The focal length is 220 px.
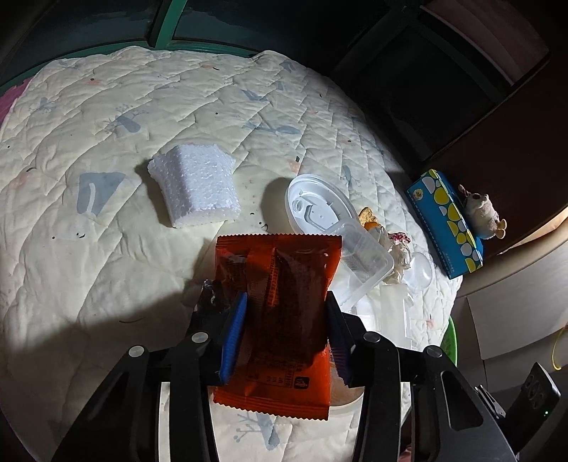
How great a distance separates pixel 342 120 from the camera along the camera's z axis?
1.407ft

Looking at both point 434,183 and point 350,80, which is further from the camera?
point 350,80

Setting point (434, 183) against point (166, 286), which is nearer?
point (166, 286)

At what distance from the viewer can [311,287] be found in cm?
11.6

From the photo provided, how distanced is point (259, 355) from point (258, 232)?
10.8cm

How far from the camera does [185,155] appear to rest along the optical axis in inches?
5.86

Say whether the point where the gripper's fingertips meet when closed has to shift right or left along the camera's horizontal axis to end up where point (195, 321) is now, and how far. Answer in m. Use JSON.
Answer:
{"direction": "left", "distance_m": 0.056}

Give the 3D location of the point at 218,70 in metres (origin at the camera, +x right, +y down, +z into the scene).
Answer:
(-0.116, -0.307, 0.292)

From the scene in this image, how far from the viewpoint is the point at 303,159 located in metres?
0.273

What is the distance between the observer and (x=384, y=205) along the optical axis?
33.2 centimetres

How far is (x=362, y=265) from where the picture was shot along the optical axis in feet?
0.548

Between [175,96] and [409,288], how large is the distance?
0.407m

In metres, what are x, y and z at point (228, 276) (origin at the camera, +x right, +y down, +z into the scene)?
(-0.034, 0.021, 0.131)

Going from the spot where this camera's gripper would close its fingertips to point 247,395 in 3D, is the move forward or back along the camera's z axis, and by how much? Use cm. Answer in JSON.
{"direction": "back", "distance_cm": 3.7}

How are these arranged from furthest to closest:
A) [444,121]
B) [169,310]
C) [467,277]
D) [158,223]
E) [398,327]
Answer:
[467,277] > [444,121] > [398,327] > [158,223] > [169,310]

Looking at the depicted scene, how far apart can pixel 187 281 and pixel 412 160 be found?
2.423 feet

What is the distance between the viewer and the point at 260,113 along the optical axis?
280mm

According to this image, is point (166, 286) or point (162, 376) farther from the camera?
point (166, 286)

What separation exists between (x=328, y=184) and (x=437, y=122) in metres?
0.592

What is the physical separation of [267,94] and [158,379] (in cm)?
40.6

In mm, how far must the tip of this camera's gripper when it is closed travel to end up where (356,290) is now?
64

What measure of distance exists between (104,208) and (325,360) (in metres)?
0.182

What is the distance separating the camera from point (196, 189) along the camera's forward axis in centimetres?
14.6

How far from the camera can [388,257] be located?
0.159 meters

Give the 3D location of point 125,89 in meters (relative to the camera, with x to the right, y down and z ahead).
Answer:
(-0.206, -0.200, 0.176)

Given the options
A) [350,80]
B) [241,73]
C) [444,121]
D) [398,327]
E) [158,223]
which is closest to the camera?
[158,223]

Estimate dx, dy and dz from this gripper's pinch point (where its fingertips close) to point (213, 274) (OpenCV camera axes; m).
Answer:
(-0.050, -0.011, 0.022)
